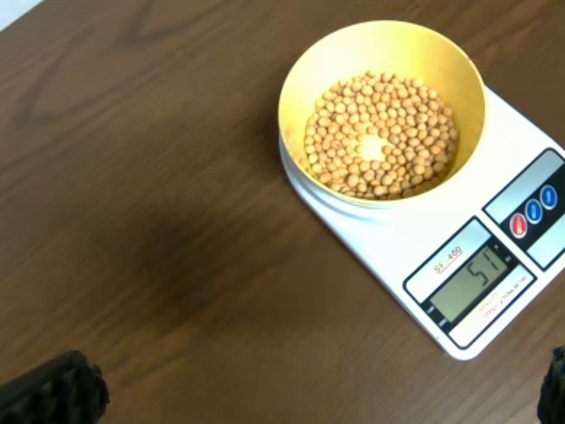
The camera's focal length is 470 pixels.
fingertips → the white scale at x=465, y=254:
22.4 cm
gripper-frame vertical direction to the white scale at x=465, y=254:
down
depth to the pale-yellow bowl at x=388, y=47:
30.8 cm
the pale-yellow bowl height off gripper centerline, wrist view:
3.7 cm up
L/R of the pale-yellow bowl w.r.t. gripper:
right
